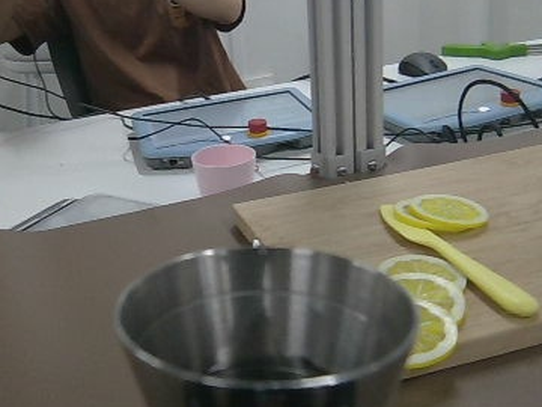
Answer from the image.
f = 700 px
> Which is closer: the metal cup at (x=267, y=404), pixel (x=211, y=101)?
It's the metal cup at (x=267, y=404).
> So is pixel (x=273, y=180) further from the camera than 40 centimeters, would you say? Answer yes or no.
yes
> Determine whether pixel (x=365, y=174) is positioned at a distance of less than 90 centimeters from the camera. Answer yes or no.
yes
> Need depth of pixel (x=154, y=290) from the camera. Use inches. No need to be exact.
Around 7 inches.
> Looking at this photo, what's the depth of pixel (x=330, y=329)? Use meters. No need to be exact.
It's 0.19 meters away.
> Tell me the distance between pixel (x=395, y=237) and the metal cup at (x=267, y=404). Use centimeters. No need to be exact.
Estimated: 41 centimeters.
